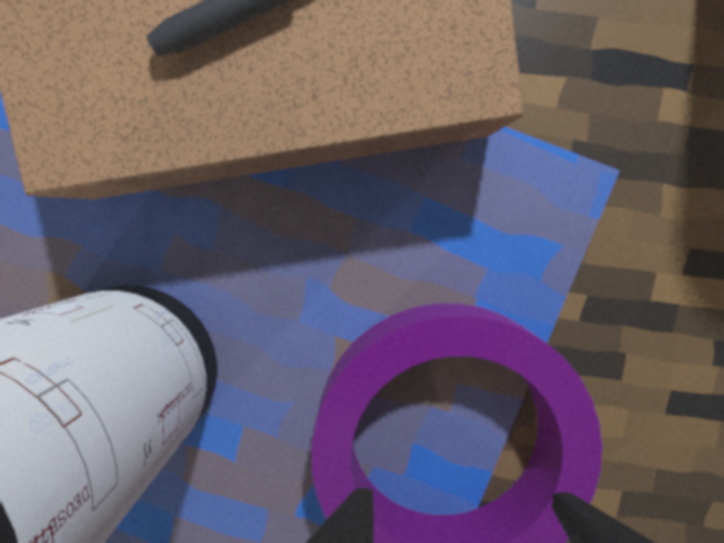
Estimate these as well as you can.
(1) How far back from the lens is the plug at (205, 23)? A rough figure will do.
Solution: It's about 129 mm away.
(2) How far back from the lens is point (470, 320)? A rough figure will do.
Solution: It's about 162 mm away.
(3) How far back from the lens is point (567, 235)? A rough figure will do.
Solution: It's about 183 mm away.
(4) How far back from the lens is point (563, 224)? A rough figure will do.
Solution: It's about 183 mm away.
